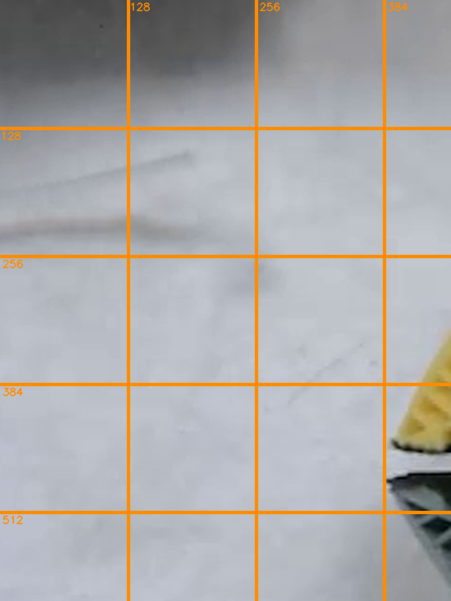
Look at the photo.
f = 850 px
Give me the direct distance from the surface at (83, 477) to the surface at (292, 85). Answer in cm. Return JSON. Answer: {"result_cm": 8.7}
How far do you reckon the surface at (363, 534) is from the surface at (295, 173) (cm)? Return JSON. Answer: {"result_cm": 6.9}
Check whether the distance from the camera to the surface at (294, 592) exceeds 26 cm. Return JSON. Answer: {"result": false}
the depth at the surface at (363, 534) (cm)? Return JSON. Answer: {"result_cm": 15.5}
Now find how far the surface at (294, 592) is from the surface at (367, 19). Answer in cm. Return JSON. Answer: {"result_cm": 10.8}
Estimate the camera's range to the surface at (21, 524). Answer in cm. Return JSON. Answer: {"result_cm": 17.4}
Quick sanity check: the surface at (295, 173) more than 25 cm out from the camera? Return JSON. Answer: {"result": false}
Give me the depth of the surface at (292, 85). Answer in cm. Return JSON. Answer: {"result_cm": 16.5}
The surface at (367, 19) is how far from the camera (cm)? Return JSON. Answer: {"result_cm": 16.2}
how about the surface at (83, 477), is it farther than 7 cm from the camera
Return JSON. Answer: {"result": true}
